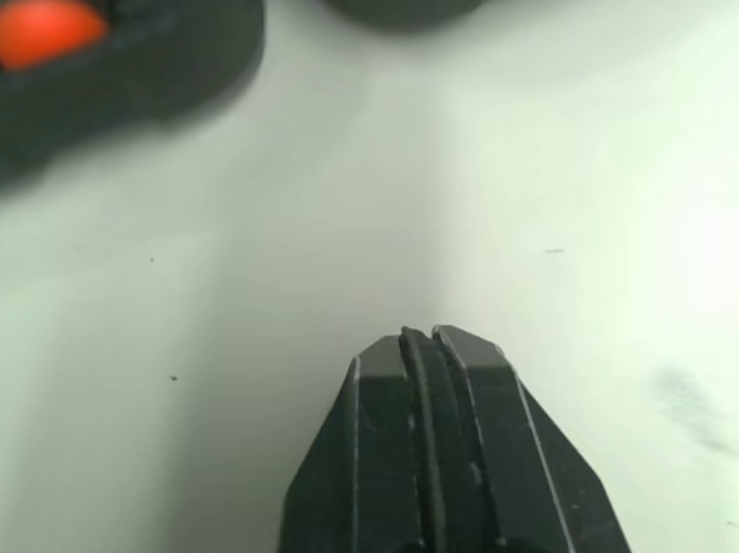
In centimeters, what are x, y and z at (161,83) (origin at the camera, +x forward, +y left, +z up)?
(11.3, 4.0, 3.7)

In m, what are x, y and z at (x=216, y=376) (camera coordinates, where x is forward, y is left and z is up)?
(0.107, 0.028, -0.018)

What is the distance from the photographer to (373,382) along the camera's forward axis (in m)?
0.07

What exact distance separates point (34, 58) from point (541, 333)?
4.42 inches

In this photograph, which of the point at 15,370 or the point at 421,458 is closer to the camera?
the point at 421,458

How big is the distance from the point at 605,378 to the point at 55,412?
0.10 meters

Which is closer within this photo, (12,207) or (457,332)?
(457,332)

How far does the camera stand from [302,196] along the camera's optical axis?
120 mm

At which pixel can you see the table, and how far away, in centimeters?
(426, 260), 11.5 centimeters

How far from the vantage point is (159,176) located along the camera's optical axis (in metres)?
0.12

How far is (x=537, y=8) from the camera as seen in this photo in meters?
0.13

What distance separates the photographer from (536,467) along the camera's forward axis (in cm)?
6.1

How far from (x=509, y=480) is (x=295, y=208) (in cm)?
7.5

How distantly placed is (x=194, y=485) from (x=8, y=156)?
7.2 centimetres

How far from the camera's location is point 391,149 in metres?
0.12

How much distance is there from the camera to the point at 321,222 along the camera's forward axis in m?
0.12

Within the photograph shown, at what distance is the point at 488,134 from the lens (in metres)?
0.12
